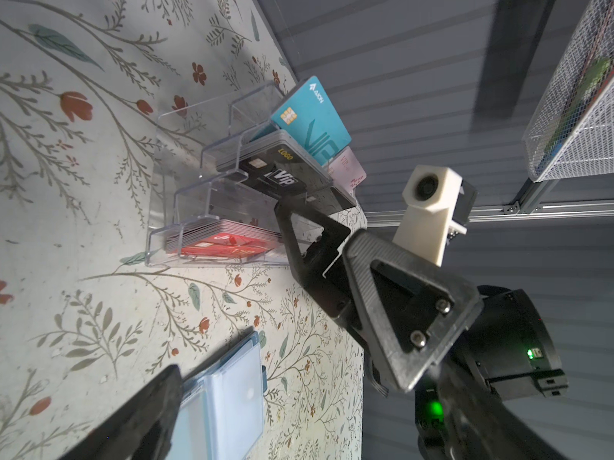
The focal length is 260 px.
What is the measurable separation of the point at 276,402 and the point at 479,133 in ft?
1.899

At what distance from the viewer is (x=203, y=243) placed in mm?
180

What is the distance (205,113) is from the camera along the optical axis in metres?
0.232

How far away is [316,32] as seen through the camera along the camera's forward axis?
37.9cm

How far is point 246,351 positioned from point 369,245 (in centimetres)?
18.5

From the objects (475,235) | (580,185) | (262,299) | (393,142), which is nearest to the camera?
(262,299)

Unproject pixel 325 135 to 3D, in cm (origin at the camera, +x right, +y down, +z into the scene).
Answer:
(1.4, -6.9, 20.2)

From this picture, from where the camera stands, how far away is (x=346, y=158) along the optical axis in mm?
260

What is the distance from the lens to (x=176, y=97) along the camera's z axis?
205 millimetres

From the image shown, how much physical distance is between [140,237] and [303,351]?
0.300 meters

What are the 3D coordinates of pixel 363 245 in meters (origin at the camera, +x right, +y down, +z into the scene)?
(0.026, 0.007, 0.120)

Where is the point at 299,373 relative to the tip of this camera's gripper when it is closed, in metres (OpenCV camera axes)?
(-0.012, 0.148, 0.288)

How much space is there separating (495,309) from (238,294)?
0.230 m

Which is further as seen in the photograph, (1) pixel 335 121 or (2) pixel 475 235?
(2) pixel 475 235

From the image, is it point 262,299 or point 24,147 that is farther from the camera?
point 262,299

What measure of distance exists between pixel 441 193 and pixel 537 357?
0.134m

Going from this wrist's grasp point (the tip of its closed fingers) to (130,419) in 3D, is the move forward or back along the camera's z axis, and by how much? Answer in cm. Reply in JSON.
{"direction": "back", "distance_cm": 2.5}

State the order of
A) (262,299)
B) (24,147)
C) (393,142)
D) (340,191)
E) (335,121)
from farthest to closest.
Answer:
(393,142) > (262,299) > (340,191) > (335,121) > (24,147)

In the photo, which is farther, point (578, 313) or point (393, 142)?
point (578, 313)

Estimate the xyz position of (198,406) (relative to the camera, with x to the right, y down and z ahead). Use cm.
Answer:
(-8.3, 12.7, 19.9)

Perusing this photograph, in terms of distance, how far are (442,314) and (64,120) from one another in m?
0.224

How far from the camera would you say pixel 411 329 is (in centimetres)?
13.9

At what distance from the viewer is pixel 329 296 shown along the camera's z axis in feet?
0.685

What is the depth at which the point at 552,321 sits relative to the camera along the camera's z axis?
65.6 centimetres

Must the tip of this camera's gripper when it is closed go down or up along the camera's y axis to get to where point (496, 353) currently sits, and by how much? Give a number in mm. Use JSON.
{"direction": "down", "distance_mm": 38}

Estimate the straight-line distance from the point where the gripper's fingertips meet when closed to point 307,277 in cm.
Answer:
13.4

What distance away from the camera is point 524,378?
19.9 cm
